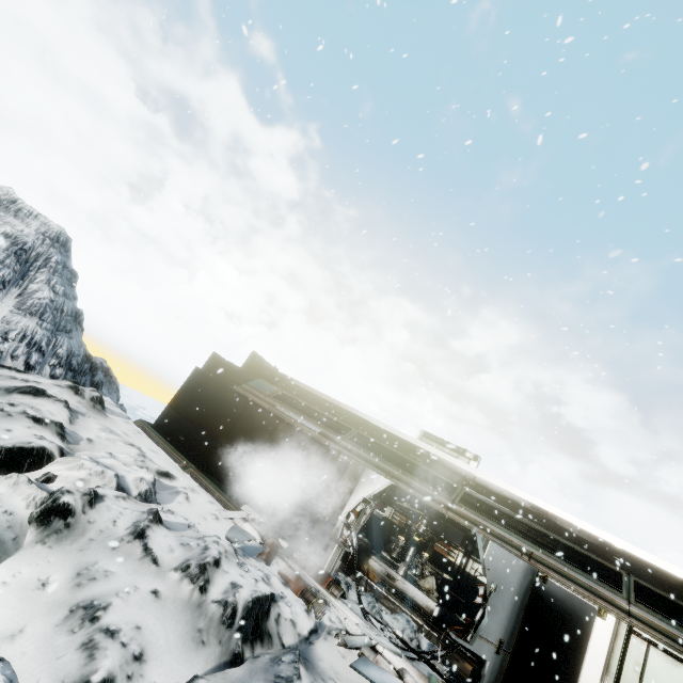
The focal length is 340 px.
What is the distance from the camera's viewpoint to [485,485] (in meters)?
10.4

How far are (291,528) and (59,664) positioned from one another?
6.19 metres

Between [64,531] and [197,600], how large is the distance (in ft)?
7.81

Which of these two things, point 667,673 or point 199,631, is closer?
point 199,631

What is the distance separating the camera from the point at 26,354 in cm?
1118

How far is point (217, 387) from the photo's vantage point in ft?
42.8

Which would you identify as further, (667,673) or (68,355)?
(68,355)

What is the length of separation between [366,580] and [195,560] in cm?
854

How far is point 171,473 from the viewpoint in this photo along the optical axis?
970 cm

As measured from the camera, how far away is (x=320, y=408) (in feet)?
44.3

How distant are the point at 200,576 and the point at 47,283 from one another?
12.8 metres

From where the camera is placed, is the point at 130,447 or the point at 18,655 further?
the point at 130,447

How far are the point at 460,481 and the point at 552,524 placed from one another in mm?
2465

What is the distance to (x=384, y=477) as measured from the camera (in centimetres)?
934

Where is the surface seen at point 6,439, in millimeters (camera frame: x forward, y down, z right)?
(6570, 1879, -6437)

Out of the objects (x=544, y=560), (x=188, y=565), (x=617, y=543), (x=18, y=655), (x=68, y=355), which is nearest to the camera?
(x=18, y=655)

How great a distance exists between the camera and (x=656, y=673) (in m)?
5.77

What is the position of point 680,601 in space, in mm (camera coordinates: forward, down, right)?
(6840, 5205, 6786)

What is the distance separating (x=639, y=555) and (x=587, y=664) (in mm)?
4093

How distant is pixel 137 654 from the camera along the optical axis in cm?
416

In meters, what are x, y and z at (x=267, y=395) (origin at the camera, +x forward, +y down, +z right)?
(12.82, 2.02, -2.78)

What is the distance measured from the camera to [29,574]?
4691 mm

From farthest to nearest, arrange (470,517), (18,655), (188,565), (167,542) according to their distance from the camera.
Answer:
(470,517)
(167,542)
(188,565)
(18,655)
